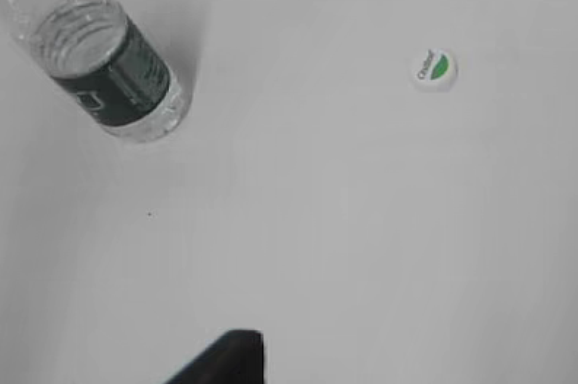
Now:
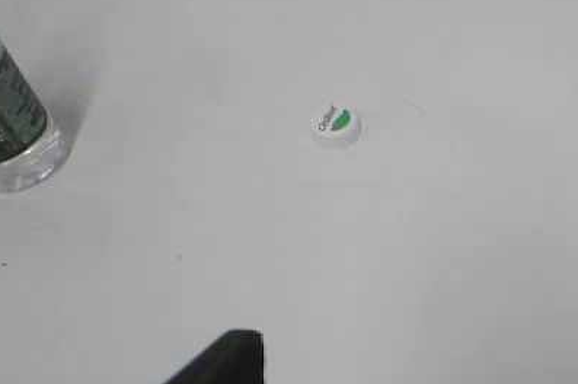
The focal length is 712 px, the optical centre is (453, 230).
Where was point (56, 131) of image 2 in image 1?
[177, 86]
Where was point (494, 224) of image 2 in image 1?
out of view
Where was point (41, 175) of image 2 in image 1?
[169, 126]
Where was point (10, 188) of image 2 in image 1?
[145, 139]
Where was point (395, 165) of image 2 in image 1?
[491, 114]
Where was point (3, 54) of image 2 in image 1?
[129, 27]
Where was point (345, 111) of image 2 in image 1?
[443, 57]
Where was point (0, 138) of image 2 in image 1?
[133, 102]
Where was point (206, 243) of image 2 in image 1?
[320, 196]
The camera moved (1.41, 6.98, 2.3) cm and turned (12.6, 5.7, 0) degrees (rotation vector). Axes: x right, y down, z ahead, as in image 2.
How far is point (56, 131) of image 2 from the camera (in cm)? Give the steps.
Match in image 1: (177, 86)
Lens distortion: small
Without the rotation = (177, 86) rotated by (-12.6, -5.7, 0) degrees = (98, 242)
Shift in y = 242 − 131 = 111 px
Pixels from centre = 242 − 230 = 12 px
Depth = (focal length × move down − pixels from centre × move ahead) / shift = (712 × 6.98 − 12 × 2.3) / 111 = (4969.76 − 27.6) / 111 = 4942.16 / 111 = 44.5 cm
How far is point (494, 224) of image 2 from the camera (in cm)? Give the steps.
Match in image 1: out of view, so can't triangulate
Depth by eye ≈ 42.3 cm
